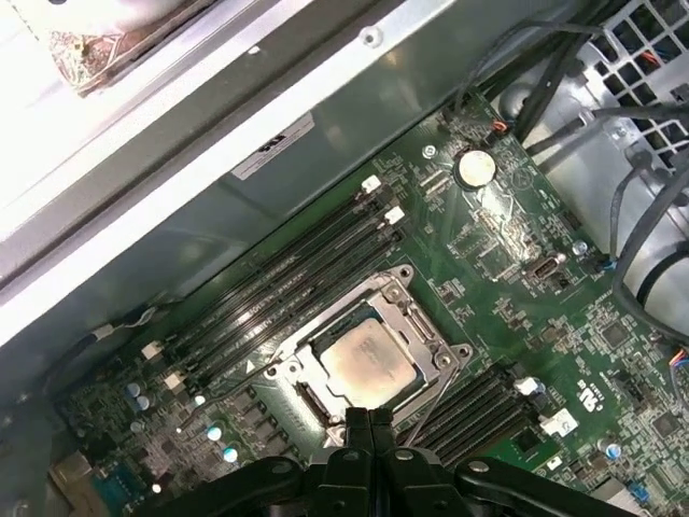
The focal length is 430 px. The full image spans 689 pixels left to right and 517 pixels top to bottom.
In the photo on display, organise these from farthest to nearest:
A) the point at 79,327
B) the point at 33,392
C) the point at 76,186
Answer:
the point at 33,392, the point at 79,327, the point at 76,186

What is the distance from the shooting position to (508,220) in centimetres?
24.1

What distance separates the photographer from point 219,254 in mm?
218

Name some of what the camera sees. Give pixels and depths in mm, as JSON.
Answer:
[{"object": "chip", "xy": [369, 364], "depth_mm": 233}]

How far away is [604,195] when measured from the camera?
25.2cm

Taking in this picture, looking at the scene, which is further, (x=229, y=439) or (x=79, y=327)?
(x=229, y=439)

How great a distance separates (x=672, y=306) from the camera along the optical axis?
0.252 m

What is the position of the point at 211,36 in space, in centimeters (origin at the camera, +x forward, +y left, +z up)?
(26.8, 8.3, 14.4)

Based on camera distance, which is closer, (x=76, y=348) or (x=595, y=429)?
(x=76, y=348)

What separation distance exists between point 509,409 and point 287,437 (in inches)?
4.92

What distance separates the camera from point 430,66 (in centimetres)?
16.4

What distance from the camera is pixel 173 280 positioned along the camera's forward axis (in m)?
0.210

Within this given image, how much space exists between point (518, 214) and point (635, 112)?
0.277 feet

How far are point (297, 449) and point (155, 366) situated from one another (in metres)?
0.091

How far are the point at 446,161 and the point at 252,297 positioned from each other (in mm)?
134

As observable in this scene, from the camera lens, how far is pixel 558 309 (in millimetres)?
240

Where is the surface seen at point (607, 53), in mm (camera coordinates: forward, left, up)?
(230, -144, 114)

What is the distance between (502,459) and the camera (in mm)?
222
